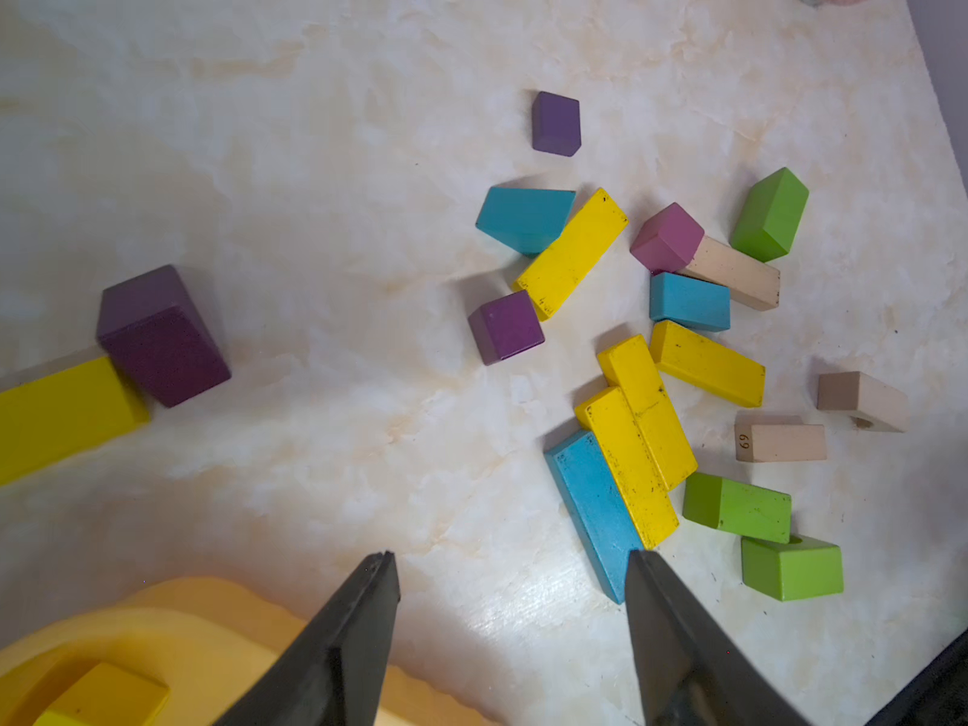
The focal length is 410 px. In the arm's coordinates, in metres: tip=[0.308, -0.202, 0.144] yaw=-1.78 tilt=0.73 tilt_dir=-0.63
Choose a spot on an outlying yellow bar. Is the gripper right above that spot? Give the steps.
Outlying yellow bar: pixel (31, 427)
Spot straight below the gripper: (424, 493)
Offset right in the image ≈ -0.154 m
Offset up in the image ≈ 0.034 m
Image right, in the arm's axes = (cos(yaw), sin(yaw)) = (cos(-1.78), sin(-1.78)) = (-0.208, -0.978)
Image up, in the arm's axes = (-sin(yaw), cos(yaw)) = (0.978, -0.208)
Move = offset right * image right + offset up * image up = -0.154 * (-0.208, -0.978) + 0.034 * (0.978, -0.208) = (0.065, 0.144) m
Goal = tip + move = (0.308, -0.202) + (0.065, 0.144) = (0.373, -0.058) m
Length of the move = sqrt(0.065^2 + 0.144^2) = 0.158 m
Lined up (within 0.02 m)? 0.158 >= 0.02, so no
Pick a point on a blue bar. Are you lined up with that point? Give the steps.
Blue bar: pixel (595, 510)
Spot straight below the gripper: (424, 493)
Offset right in the image ≈ 0.098 m
Offset up in the image ≈ -0.012 m
Image right, in the arm's axes = (cos(yaw), sin(yaw)) = (cos(-1.78), sin(-1.78)) = (-0.208, -0.978)
Image up, in the arm's axes = (-sin(yaw), cos(yaw)) = (0.978, -0.208)
Move = offset right * image right + offset up * image up = 0.098 * (-0.208, -0.978) + (-0.012) * (0.978, -0.208) = (-0.032, -0.093) m
Goal = tip + move = (0.308, -0.202) + (-0.032, -0.093) = (0.276, -0.295) m
Length of the move = sqrt((-0.032)^2 + (-0.093)^2) = 0.098 m
Lined up (within 0.02 m)? 0.098 >= 0.02, so no
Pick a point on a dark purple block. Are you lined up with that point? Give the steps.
Dark purple block: pixel (164, 339)
Spot straight below the gripper: (424, 493)
Offset right in the image ≈ -0.112 m
Offset up in the image ≈ 0.067 m
Image right, in the arm's axes = (cos(yaw), sin(yaw)) = (cos(-1.78), sin(-1.78)) = (-0.208, -0.978)
Image up, in the arm's axes = (-sin(yaw), cos(yaw)) = (0.978, -0.208)
Move = offset right * image right + offset up * image up = -0.112 * (-0.208, -0.978) + 0.067 * (0.978, -0.208) = (0.089, 0.096) m
Goal = tip + move = (0.308, -0.202) + (0.089, 0.096) = (0.397, -0.106) m
Length of the move = sqrt(0.089^2 + 0.096^2) = 0.131 m
Lined up (within 0.02 m)? 0.131 >= 0.02, so no
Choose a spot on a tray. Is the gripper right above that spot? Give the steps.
Tray: pixel (175, 622)
Spot straight below the gripper: (424, 493)
Offset right in the image ≈ -0.085 m
Offset up in the image ≈ -0.022 m
Image right, in the arm's axes = (cos(yaw), sin(yaw)) = (cos(-1.78), sin(-1.78)) = (-0.208, -0.978)
Image up, in the arm's axes = (-sin(yaw), cos(yaw)) = (0.978, -0.208)
Move = offset right * image right + offset up * image up = -0.085 * (-0.208, -0.978) + (-0.022) * (0.978, -0.208) = (-0.004, 0.088) m
Goal = tip + move = (0.308, -0.202) + (-0.004, 0.088) = (0.304, -0.114) m
Length of the move = sqrt((-0.004)^2 + 0.088^2) = 0.088 m
Lined up (within 0.02 m)? 0.088 >= 0.02, so no
